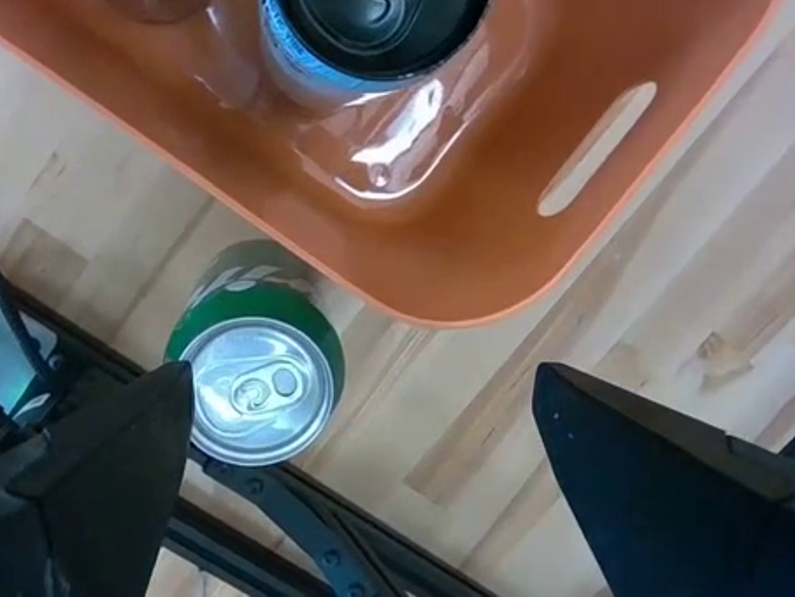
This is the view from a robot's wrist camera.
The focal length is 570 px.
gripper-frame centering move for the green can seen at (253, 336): 31 mm to the left / 23 mm down
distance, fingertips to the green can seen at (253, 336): 82 mm
